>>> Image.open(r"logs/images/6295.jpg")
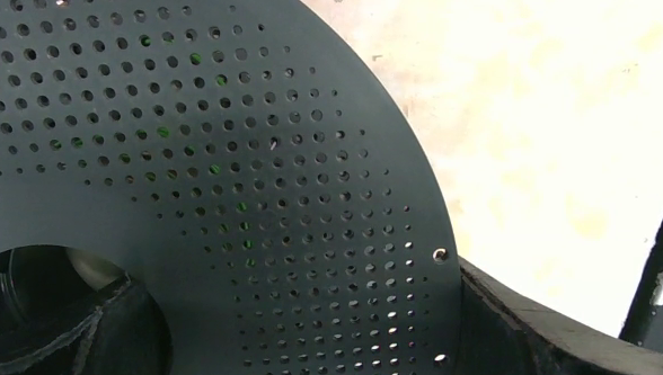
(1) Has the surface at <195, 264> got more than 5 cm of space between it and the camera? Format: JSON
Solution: {"value": true}
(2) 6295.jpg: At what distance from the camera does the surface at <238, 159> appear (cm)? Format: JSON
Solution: {"value_cm": 11}
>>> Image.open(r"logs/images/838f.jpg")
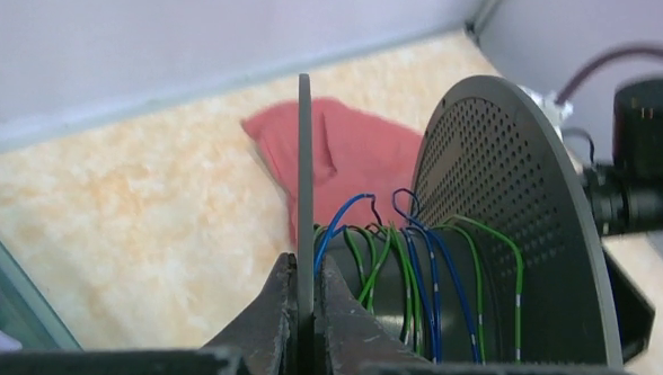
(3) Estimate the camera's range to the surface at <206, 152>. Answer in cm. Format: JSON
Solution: {"value_cm": 63}
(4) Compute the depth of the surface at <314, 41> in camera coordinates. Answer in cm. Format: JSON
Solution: {"value_cm": 77}
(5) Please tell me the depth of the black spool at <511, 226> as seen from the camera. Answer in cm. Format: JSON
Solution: {"value_cm": 16}
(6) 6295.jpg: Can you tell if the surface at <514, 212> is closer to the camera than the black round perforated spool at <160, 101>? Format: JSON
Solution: {"value": false}
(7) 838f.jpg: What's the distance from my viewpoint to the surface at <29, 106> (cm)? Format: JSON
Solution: {"value_cm": 58}
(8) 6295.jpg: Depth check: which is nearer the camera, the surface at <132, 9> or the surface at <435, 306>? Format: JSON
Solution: {"value": "surface at <132, 9>"}
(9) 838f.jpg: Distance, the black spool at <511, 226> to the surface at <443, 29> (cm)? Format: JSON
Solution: {"value_cm": 85}
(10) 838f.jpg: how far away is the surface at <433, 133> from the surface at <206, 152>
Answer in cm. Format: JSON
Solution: {"value_cm": 47}
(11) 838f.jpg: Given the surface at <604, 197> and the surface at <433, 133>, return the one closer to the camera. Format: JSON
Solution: {"value": "surface at <433, 133>"}
